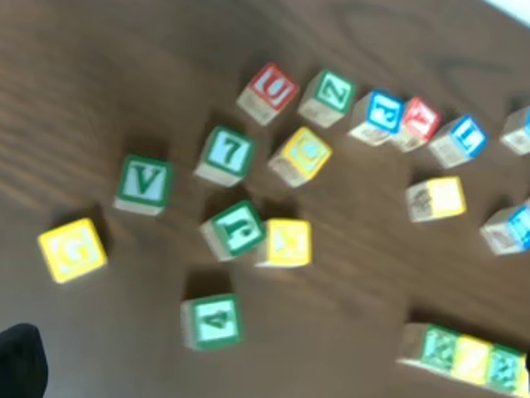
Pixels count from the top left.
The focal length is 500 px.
Give me the side offset to the yellow cube at <71, 247>, measured from the fingertips.
A) 12.5 centimeters to the left
B) 12.5 centimeters to the right
A
How much farther forward along the approach axis is the yellow cube at <71, 247> than the fingertips?
A) 29.1 centimeters
B) 47.6 centimeters
C) 17.7 centimeters
C
